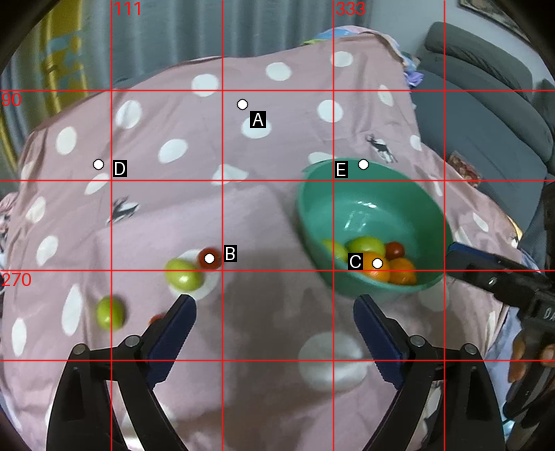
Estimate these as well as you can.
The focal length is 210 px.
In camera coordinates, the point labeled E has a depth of 11 inches.
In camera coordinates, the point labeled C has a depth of 7 inches.
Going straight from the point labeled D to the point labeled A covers 15 inches.
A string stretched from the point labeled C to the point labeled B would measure 7 inches.
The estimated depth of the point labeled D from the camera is 14 inches.
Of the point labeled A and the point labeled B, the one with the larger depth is the point labeled A.
